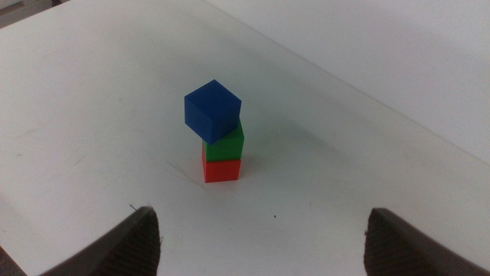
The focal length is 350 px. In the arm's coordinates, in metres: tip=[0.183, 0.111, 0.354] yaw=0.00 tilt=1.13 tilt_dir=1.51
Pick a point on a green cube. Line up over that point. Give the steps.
Green cube: pixel (226, 144)
Spot straight below the gripper: below the picture
Error right in the picture ~ 0.000 m
Error up in the picture ~ 0.259 m
Picture right, in the arm's axes = (cos(yaw), sin(yaw)) = (cos(0.00), sin(0.00)) = (1.000, 0.000)
Picture up, in the arm's axes = (-sin(yaw), cos(yaw)) = (0.000, 1.000)
Move = error right * picture right + error up * picture up = 0.000 * (1.000, 0.000) + 0.259 * (0.000, 1.000) = (0.000, 0.259) m
Goal = tip + move = (0.183, 0.111) + (0.000, 0.259) = (0.183, 0.370) m
Length of the move = sqrt(0.000**2 + 0.259**2) = 0.259 m
Lined up before the move (within 0.02 m)? 0.259 >= 0.02, so no
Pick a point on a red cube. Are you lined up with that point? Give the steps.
Red cube: pixel (222, 169)
Spot straight below the gripper: below the picture
Error right in the picture ~ -0.001 m
Error up in the picture ~ 0.259 m
Picture right, in the arm's axes = (cos(yaw), sin(yaw)) = (cos(0.00), sin(0.00)) = (1.000, 0.000)
Picture up, in the arm's axes = (-sin(yaw), cos(yaw)) = (0.000, 1.000)
Move = error right * picture right + error up * picture up = -0.001 * (1.000, 0.000) + 0.259 * (0.000, 1.000) = (-0.001, 0.259) m
Goal = tip + move = (0.183, 0.111) + (-0.001, 0.259) = (0.182, 0.370) m
Length of the move = sqrt((-0.001)**2 + 0.259**2) = 0.259 m
Lined up (within 0.02 m)? 0.259 >= 0.02, so no
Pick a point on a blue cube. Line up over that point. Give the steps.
Blue cube: pixel (213, 110)
Spot straight below the gripper: below the picture
Error right in the picture ~ -0.022 m
Error up in the picture ~ 0.258 m
Picture right, in the arm's axes = (cos(yaw), sin(yaw)) = (cos(0.00), sin(0.00)) = (1.000, 0.000)
Picture up, in the arm's axes = (-sin(yaw), cos(yaw)) = (0.000, 1.000)
Move = error right * picture right + error up * picture up = -0.022 * (1.000, 0.000) + 0.258 * (0.000, 1.000) = (-0.022, 0.258) m
Goal = tip + move = (0.183, 0.111) + (-0.022, 0.258) = (0.161, 0.369) m
Length of the move = sqrt((-0.022)**2 + 0.258**2) = 0.259 m
Lined up before the move (within 0.02 m)? 0.259 >= 0.02, so no
